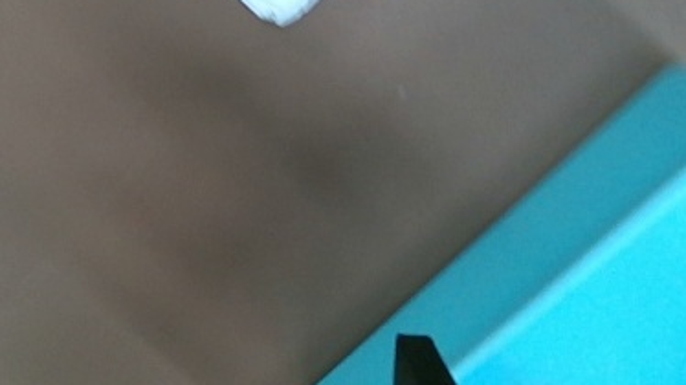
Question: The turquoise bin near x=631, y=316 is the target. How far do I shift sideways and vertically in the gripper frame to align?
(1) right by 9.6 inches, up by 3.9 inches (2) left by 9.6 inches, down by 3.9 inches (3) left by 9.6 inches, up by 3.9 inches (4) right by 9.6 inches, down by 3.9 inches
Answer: (4) right by 9.6 inches, down by 3.9 inches

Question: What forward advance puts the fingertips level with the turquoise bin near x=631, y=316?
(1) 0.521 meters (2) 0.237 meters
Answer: (2) 0.237 meters

